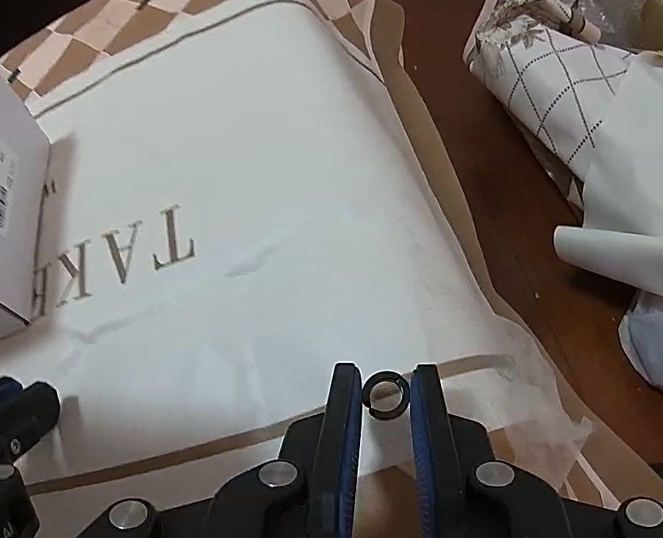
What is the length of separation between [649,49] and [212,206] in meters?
0.697

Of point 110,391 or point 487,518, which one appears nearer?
point 487,518

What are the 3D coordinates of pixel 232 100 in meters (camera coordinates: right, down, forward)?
(-0.049, -0.081, 0.224)

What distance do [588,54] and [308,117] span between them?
0.487 m

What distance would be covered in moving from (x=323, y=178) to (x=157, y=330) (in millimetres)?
87

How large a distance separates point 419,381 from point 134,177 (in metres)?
0.170

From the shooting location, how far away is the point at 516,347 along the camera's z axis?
0.162 metres

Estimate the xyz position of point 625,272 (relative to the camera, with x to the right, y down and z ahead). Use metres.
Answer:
(0.304, 0.006, 0.445)

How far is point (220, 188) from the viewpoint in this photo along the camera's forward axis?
20.1 centimetres

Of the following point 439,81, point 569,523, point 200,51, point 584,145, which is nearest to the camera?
point 569,523

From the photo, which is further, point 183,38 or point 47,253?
point 183,38

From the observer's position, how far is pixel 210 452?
15.2 cm

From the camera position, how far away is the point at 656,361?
0.464 meters

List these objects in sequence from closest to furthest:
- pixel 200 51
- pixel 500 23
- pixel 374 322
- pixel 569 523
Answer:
pixel 569 523 < pixel 374 322 < pixel 200 51 < pixel 500 23

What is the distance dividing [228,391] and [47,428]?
0.259 ft

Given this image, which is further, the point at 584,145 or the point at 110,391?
the point at 584,145

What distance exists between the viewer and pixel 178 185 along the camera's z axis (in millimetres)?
207

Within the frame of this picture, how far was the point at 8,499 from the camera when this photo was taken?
0.087m

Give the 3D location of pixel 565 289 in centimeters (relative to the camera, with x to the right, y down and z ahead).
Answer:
(30.2, 2.8, 58.5)

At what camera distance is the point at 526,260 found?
0.616 m

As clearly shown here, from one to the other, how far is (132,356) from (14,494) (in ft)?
0.284

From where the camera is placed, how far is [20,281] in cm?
19.2

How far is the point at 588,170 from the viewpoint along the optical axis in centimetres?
47.1
